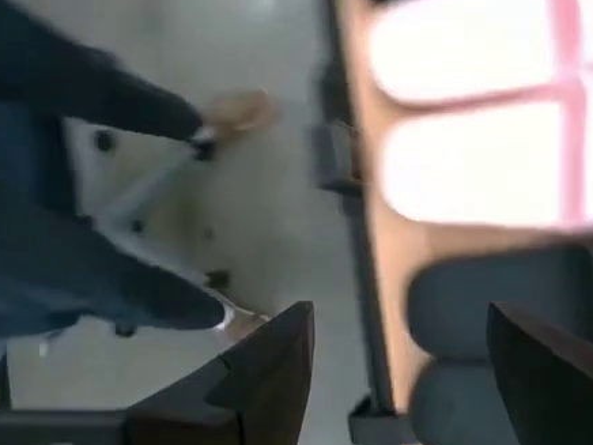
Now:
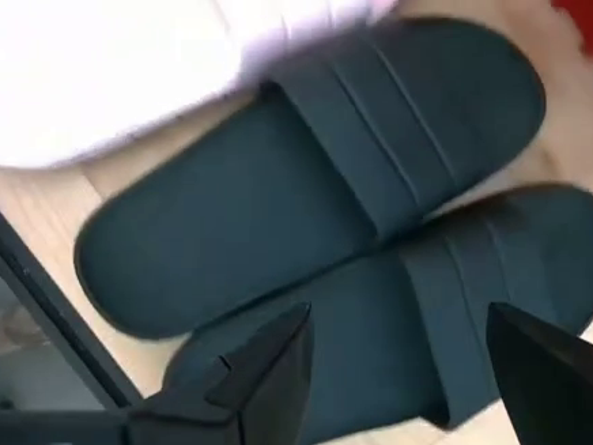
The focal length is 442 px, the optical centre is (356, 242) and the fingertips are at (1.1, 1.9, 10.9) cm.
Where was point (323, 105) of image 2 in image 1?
out of view
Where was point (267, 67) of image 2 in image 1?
[585, 233]
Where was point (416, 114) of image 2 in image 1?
out of view
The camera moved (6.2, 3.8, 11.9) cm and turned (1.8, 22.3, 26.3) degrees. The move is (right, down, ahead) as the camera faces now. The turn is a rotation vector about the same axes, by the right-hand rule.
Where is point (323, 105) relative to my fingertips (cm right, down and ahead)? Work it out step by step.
Match in image 1: out of view, so can't triangulate
Depth by eye ≈ 18.7 cm
Right of the camera = (x − centre x) × depth / focal length = (323 − 356) × 18.7 / 442 = -1.4 cm
Down from the camera = (y − centre y) × depth / focal length = (105 − 242) × 18.7 / 442 = -5.8 cm
Offset = (right, down, depth) − fingertips = (-1.4, -5.8, 18.7) − (1.1, 1.9, 10.9) = (-2.5, -7.7, 7.8) cm
Would closing now pinch that exact spot? no
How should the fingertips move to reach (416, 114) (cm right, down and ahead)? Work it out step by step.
Match in image 1: out of view, so can't triangulate
Depth by eye ≈ 19.6 cm
Right of the camera = (x − centre x) × depth / focal length = (416 − 356) × 19.6 / 442 = 2.7 cm
Down from the camera = (y − centre y) × depth / focal length = (114 − 242) × 19.6 / 442 = -5.7 cm
Offset = (right, down, depth) − fingertips = (2.7, -5.7, 19.6) − (1.1, 1.9, 10.9) = (1.6, -7.6, 8.7) cm
Would closing now pinch that exact spot? no
